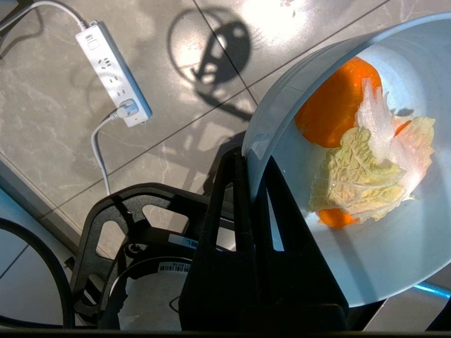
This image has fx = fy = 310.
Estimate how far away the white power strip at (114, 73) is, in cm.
64.1
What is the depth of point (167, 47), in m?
0.62
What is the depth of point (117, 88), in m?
0.63
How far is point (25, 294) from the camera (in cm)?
66.0
